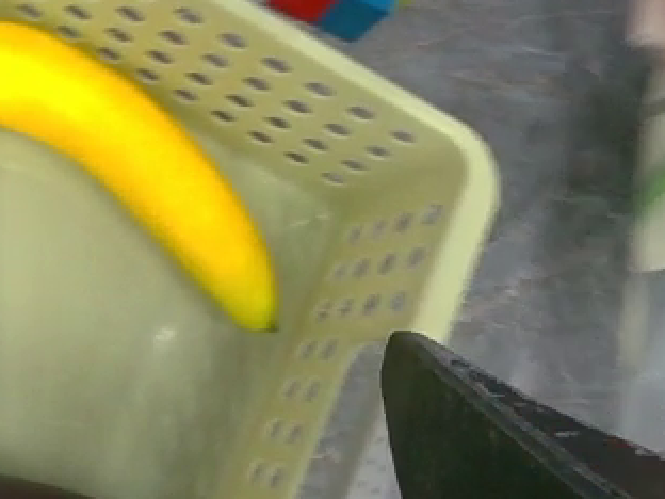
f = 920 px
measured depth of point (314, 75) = 27 centimetres.
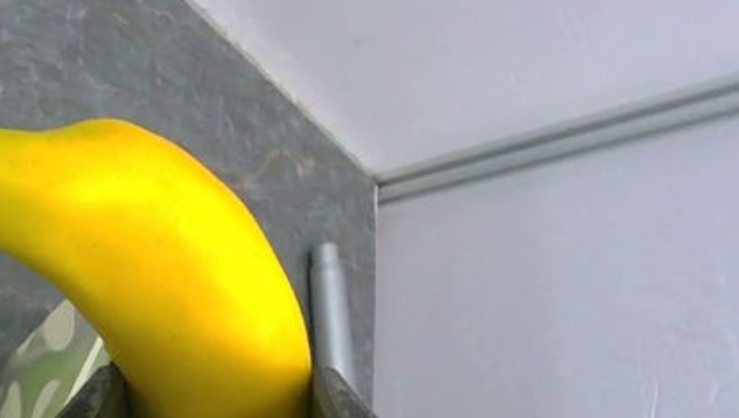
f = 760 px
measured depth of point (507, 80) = 76 centimetres.
